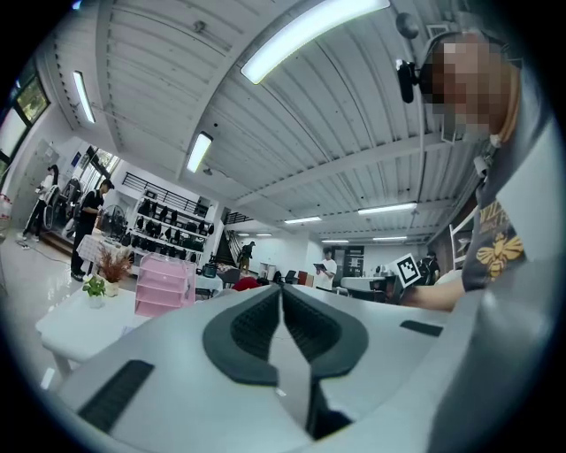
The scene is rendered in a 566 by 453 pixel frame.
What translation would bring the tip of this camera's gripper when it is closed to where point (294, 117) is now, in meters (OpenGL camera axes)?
(0.158, 1.399, -1.312)

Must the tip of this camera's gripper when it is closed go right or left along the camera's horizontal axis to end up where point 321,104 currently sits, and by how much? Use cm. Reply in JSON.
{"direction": "right", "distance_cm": 44.8}

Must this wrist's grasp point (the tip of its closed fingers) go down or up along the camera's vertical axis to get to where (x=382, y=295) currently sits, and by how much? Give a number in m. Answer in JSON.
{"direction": "down", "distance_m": 0.100}

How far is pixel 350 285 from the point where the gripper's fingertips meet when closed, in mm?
220

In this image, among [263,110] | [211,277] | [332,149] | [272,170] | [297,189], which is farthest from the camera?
[297,189]

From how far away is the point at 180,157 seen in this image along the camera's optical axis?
2.26 metres

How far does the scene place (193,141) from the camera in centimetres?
184.4

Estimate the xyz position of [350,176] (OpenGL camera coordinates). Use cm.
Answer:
(129.6, 88.8, -227.7)

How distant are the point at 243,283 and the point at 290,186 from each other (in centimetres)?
213.8

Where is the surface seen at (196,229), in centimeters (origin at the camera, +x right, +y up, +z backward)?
(-224.6, -15.9, -318.7)

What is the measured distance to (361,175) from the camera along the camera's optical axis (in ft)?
7.15

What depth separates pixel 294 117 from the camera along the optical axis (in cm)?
142.4

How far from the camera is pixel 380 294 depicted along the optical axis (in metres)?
0.22

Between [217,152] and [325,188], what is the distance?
2343 mm

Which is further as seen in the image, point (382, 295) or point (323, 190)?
point (323, 190)

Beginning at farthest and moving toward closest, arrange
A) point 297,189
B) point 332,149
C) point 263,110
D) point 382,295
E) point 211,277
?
point 297,189, point 211,277, point 332,149, point 263,110, point 382,295

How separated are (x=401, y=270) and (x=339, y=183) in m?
2.66

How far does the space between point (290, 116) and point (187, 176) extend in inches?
128.36

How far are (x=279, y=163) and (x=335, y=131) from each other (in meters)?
1.13

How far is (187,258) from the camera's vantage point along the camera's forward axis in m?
2.92

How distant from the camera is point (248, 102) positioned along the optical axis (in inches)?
50.23

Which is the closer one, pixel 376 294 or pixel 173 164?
pixel 376 294

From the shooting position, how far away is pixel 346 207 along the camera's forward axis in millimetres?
3416

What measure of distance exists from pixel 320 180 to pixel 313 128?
1.19m

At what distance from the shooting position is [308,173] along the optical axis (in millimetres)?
2341

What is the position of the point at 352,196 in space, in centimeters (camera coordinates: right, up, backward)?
(162.5, 61.7, -283.6)

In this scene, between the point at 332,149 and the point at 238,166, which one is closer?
the point at 332,149
